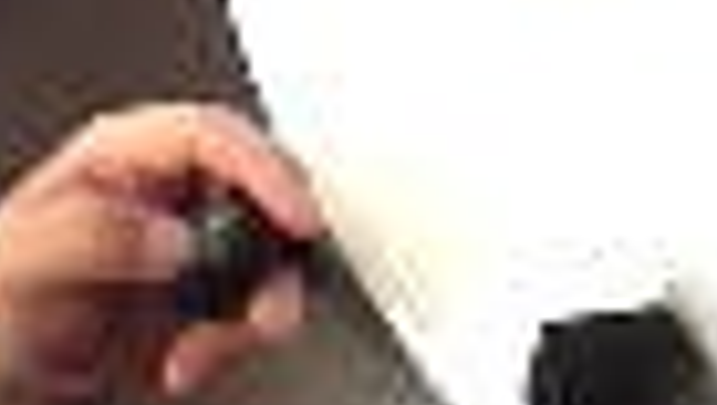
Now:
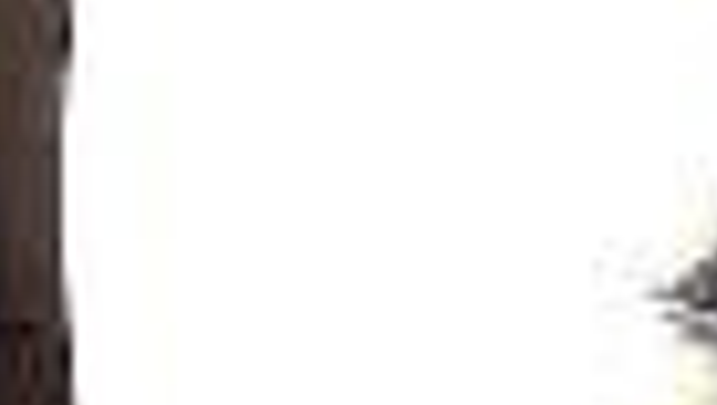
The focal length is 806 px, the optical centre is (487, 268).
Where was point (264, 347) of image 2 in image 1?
out of view
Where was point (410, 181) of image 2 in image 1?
out of view
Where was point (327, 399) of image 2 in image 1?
out of view
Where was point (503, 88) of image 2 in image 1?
out of view
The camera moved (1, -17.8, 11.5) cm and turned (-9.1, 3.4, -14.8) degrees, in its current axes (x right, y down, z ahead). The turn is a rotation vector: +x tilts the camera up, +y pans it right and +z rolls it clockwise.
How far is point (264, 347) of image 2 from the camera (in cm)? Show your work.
Same point in image 1: out of view, so can't triangulate
Depth by eye ≈ 15.3 cm
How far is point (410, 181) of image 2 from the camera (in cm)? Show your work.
Same point in image 1: out of view, so can't triangulate
Depth by eye ≈ 14.0 cm
